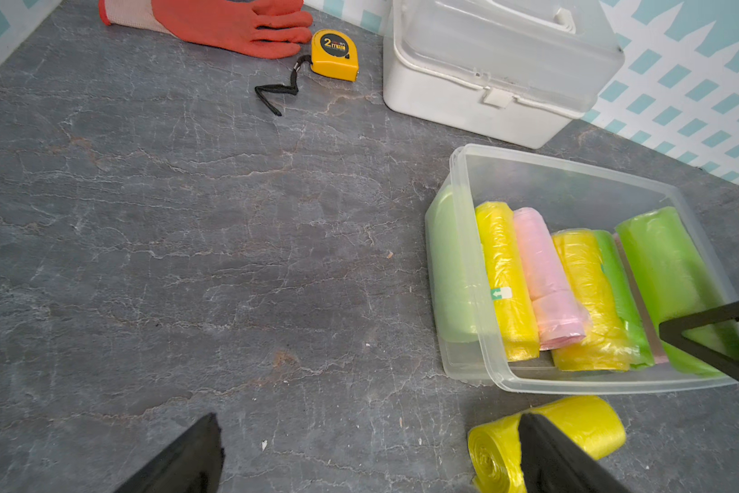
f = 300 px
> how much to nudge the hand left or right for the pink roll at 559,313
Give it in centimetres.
right by 17.5
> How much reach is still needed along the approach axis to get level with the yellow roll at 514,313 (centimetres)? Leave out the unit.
16.2
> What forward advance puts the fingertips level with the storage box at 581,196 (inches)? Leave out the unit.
10.7
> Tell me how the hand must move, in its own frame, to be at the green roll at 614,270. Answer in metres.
right by 0.260, down by 0.062, forward by 0.218
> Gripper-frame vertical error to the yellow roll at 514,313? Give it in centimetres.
down by 7.3
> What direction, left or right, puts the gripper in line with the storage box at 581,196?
right
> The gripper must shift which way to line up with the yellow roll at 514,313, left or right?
right
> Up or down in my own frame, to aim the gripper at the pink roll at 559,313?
down
